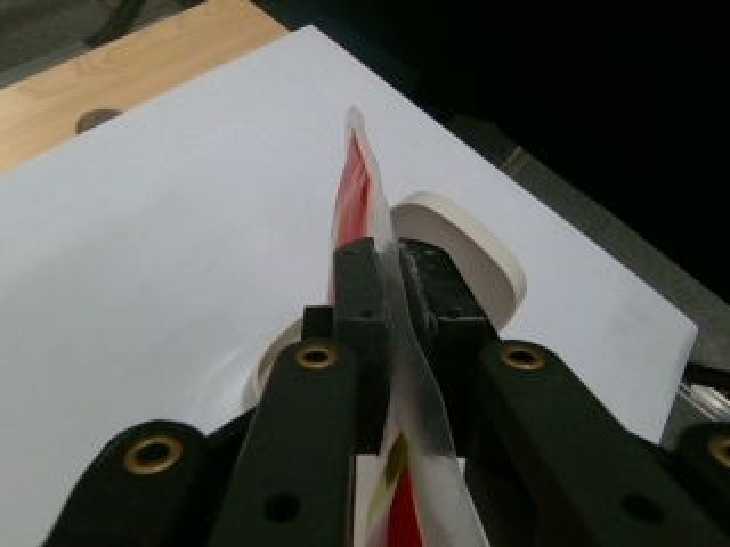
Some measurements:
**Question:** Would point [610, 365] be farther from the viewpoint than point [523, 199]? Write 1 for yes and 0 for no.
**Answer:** 0

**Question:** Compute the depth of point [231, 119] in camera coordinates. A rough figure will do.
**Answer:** 17 inches

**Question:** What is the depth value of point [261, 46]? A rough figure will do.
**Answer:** 20 inches

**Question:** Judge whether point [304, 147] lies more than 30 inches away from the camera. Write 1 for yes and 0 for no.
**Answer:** 0

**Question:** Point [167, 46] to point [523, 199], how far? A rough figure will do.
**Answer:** 15 inches

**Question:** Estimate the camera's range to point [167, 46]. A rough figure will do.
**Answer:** 19 inches

